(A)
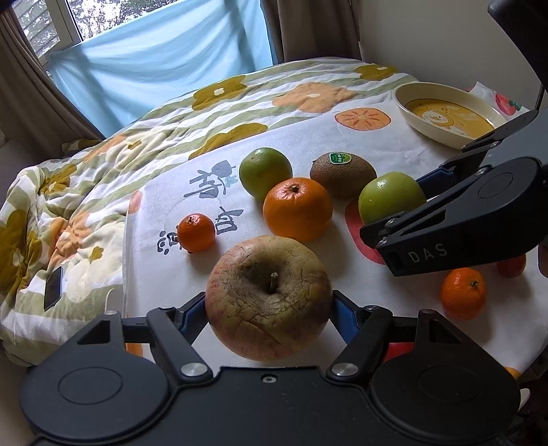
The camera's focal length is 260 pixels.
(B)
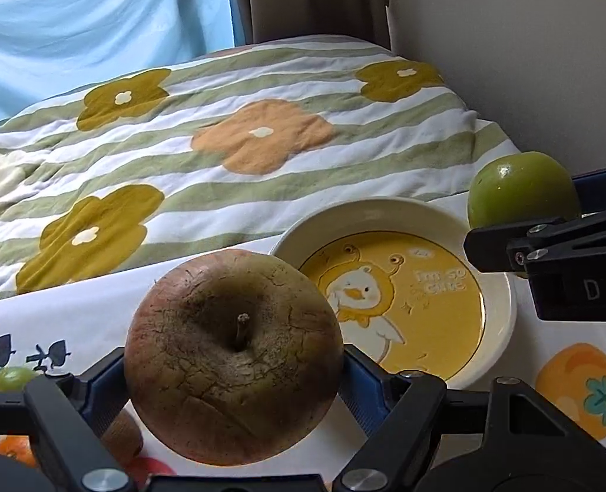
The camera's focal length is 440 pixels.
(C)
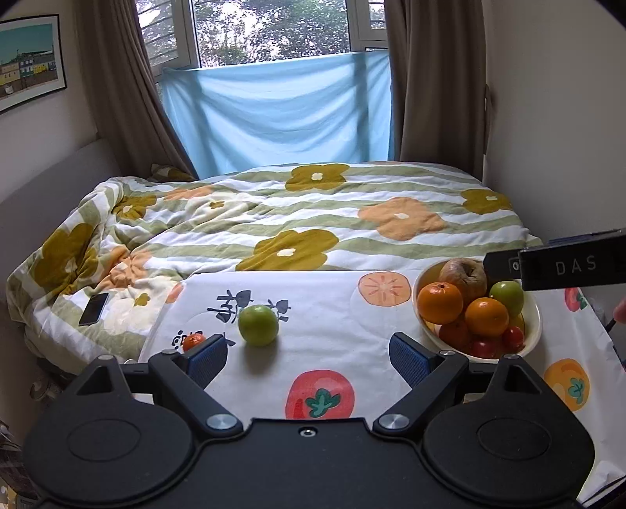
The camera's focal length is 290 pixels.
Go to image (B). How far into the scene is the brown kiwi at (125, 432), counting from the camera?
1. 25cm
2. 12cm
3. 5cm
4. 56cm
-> 1
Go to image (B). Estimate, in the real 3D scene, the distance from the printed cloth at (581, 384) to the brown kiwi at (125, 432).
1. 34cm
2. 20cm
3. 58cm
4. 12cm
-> 1
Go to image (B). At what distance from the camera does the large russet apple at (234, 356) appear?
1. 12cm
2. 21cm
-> 1
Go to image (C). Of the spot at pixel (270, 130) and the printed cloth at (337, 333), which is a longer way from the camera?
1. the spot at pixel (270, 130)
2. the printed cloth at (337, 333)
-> 1
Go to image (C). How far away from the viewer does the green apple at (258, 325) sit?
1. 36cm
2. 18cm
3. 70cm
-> 1
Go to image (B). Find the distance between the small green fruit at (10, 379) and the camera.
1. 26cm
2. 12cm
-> 1
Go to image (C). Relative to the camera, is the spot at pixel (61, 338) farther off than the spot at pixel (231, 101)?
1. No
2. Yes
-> 1
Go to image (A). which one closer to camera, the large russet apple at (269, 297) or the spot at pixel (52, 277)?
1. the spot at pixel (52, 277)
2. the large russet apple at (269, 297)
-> 2
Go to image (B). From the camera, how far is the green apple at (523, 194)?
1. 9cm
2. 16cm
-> 2
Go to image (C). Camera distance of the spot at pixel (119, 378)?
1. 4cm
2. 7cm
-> 2
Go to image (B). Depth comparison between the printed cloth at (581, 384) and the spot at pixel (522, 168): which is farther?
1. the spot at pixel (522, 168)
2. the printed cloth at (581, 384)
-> 2
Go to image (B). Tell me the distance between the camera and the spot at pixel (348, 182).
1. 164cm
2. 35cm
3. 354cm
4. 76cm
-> 4
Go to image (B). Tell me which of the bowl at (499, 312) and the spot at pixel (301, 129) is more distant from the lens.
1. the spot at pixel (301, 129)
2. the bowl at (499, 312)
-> 1
